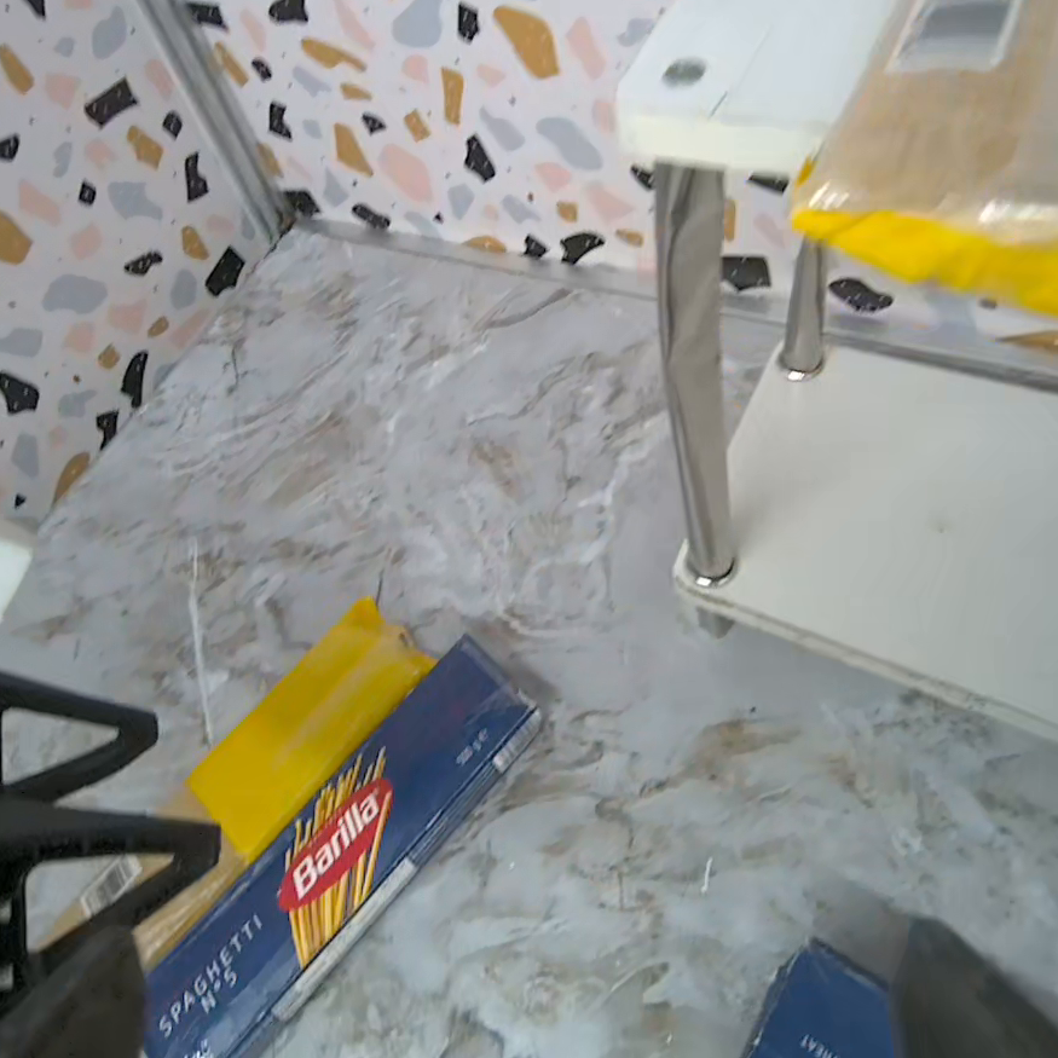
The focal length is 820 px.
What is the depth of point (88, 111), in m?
0.73
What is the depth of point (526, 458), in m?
0.64
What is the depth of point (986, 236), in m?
0.17
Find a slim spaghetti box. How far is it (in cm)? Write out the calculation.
Location: (254, 959)
Edge pixels: (280, 835), (374, 918)
Apparent size = √((374 - 280)² + (918 - 835)²) = 125 px
True size ≈ 7.3 cm
Depth = focal length · true size / apparent size = 820 · 7.3 / 125 = 47.9 cm
